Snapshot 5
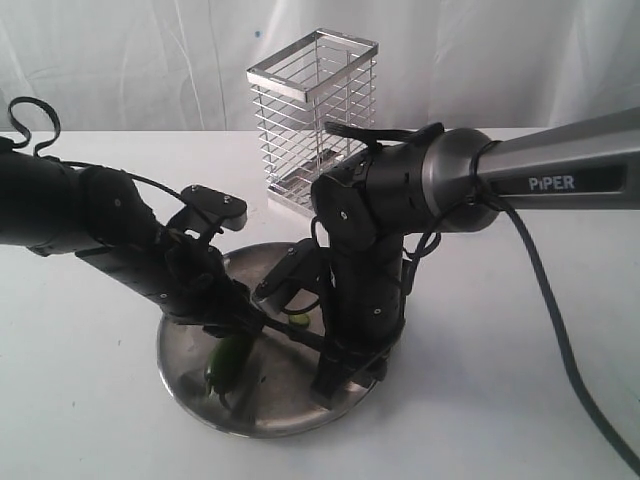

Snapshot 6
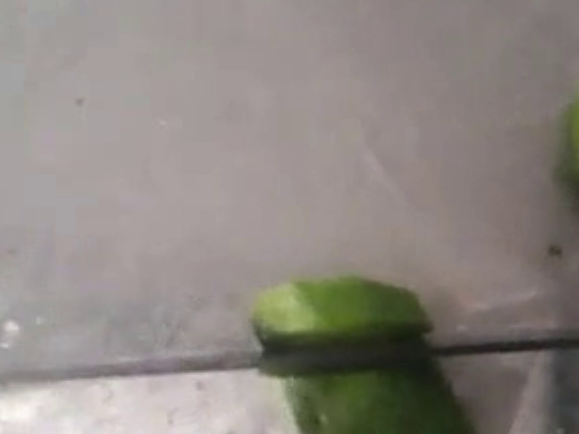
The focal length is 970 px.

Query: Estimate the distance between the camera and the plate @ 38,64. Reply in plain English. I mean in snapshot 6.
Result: The plate @ 38,64 lies at roughly 15.5 centimetres from the camera.
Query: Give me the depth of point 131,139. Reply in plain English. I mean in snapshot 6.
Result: The camera sees point 131,139 at a depth of 15.3 centimetres.
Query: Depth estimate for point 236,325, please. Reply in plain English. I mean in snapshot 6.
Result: As far as I can tell, point 236,325 is 14.9 centimetres from the camera.
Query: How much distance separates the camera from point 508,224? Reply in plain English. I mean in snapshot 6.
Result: As far as I can tell, point 508,224 is 15.4 centimetres from the camera.
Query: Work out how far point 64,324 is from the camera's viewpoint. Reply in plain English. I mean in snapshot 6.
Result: The camera sees point 64,324 at a depth of 14.9 centimetres.
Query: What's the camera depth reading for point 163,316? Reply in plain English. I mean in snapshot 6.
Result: As far as I can tell, point 163,316 is 14.9 centimetres from the camera.
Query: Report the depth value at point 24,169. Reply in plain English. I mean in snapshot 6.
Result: The camera's distance to point 24,169 comes out to 15.2 centimetres.
